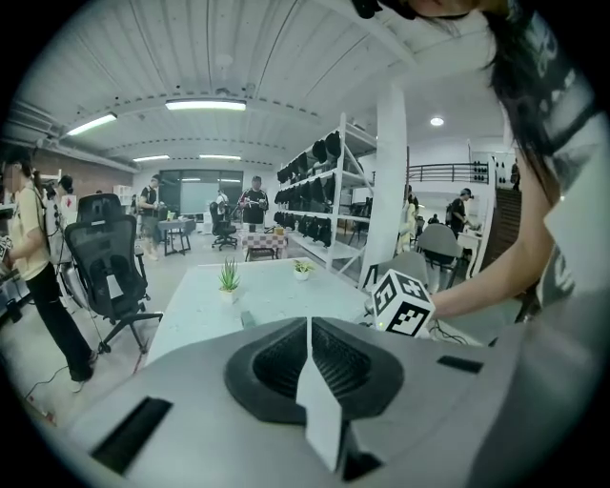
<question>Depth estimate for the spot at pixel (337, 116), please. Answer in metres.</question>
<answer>2.17</answer>
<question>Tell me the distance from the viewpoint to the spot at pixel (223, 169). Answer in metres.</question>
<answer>4.39</answer>
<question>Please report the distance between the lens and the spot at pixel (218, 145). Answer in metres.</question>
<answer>3.39</answer>
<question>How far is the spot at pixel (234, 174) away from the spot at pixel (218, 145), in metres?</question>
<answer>1.30</answer>
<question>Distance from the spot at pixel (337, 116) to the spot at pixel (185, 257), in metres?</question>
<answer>4.18</answer>
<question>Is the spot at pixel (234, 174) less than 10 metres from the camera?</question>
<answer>yes</answer>
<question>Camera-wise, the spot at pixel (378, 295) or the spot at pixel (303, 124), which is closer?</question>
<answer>spot at pixel (378, 295)</answer>
